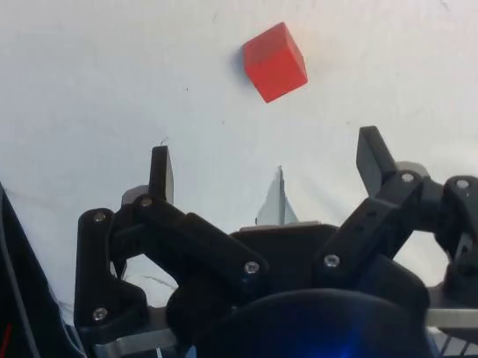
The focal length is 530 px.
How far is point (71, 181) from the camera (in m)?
0.721
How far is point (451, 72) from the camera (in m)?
0.585
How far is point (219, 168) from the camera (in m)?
0.696
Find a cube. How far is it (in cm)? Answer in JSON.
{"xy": [275, 61], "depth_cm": 52.0}
